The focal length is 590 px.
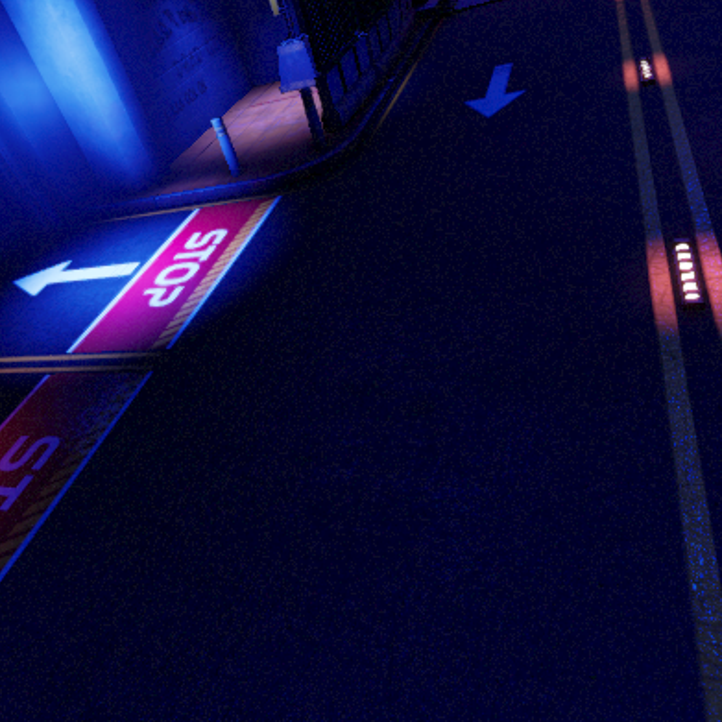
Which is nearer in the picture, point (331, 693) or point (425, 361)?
point (331, 693)

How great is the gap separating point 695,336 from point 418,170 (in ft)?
18.9

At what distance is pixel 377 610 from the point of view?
415cm

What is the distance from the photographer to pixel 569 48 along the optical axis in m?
12.9

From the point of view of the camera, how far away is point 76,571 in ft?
16.6

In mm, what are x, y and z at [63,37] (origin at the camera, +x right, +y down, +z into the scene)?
(-5394, -5781, 10769)

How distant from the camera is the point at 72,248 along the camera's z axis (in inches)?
454

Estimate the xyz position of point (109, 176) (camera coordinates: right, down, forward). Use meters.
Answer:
(-5.34, -3.85, 12.45)

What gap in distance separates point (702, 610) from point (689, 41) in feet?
36.7

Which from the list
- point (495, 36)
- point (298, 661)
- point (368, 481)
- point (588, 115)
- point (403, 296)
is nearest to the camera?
point (298, 661)

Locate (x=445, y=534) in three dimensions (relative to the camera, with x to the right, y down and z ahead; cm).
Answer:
(64, 135, 452)

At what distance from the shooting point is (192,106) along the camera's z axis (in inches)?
567

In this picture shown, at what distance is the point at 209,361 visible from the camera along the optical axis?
284 inches

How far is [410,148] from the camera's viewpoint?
10.9 m

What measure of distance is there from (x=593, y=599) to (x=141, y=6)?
46.3ft

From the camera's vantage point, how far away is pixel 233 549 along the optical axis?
487 cm

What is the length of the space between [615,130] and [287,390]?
21.7ft

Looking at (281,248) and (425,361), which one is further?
(281,248)

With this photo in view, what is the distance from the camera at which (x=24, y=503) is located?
235 inches

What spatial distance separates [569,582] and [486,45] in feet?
46.1

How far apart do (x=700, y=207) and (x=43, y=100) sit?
1247 centimetres

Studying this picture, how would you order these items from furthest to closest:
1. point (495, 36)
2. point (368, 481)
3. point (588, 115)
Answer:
1. point (495, 36)
2. point (588, 115)
3. point (368, 481)

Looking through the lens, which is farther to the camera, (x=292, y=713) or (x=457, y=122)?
(x=457, y=122)
